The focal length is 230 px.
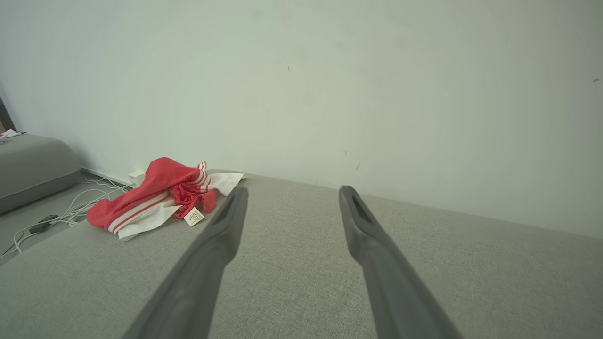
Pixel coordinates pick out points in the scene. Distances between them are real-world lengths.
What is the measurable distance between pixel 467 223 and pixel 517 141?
21.2cm

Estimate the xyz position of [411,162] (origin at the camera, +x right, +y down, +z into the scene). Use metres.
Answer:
(0.236, -0.052, 0.491)

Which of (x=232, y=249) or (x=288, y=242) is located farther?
(x=288, y=242)

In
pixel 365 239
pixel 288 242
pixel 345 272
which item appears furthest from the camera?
pixel 288 242

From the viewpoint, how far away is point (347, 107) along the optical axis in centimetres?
51.8

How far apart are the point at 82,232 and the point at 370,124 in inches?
23.31

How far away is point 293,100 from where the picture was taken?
57.7 centimetres

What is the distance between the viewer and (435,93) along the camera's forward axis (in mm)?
431

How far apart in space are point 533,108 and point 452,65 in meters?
0.151

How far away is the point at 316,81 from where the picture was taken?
0.534m

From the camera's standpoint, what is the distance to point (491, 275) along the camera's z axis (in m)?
0.227

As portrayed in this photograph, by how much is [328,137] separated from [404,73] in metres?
0.206

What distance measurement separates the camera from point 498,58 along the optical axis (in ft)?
1.211

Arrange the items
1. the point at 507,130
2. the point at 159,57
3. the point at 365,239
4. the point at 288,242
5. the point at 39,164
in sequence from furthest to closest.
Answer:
1. the point at 39,164
2. the point at 159,57
3. the point at 507,130
4. the point at 288,242
5. the point at 365,239

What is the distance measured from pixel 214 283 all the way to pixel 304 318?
164mm

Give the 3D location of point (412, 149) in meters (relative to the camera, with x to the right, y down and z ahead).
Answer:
(0.233, -0.078, 0.481)

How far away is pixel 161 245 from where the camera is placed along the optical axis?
33.1 cm

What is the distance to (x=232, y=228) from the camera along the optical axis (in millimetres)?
91

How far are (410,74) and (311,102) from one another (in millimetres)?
219

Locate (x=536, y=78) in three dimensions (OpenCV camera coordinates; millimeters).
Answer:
(380, -174, 353)

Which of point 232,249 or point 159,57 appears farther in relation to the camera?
point 159,57

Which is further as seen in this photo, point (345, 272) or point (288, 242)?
point (288, 242)

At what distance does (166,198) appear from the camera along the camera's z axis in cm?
39.8
